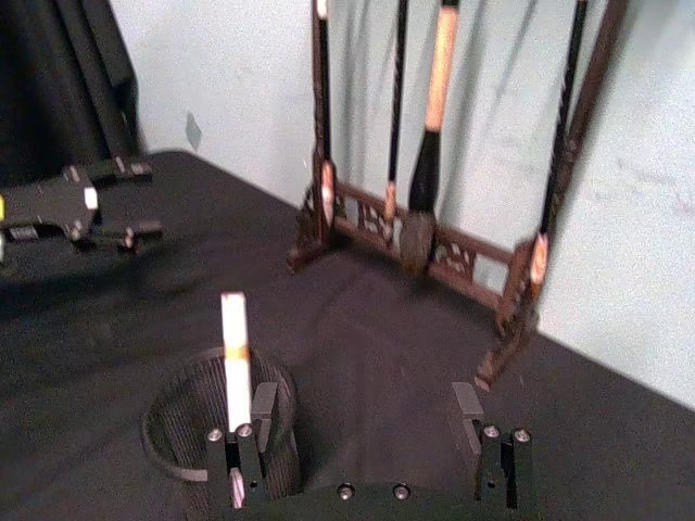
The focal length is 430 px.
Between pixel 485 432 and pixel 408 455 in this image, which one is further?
pixel 408 455

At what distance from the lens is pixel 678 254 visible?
0.312m

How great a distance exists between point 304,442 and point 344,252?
26.5 centimetres

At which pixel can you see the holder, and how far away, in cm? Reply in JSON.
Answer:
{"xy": [179, 435], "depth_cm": 27.1}

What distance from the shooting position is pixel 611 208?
0.332 meters

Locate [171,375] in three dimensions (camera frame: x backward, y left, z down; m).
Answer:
(-0.261, 0.106, 0.070)

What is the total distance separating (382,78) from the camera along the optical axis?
0.441 metres

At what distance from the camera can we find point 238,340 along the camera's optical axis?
268 millimetres

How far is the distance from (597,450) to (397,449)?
15.1cm

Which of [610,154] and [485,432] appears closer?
[485,432]

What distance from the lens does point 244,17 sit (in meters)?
0.564

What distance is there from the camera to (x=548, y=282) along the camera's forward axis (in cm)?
39.8

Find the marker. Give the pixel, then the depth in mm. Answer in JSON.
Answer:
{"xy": [234, 359], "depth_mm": 265}

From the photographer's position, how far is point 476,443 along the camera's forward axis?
137 millimetres

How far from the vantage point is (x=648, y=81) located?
0.929ft

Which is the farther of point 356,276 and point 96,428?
point 356,276

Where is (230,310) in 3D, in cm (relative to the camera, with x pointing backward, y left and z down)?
(-27.8, 7.4, 3.3)

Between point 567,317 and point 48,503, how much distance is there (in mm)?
440

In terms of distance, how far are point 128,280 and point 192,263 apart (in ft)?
0.245
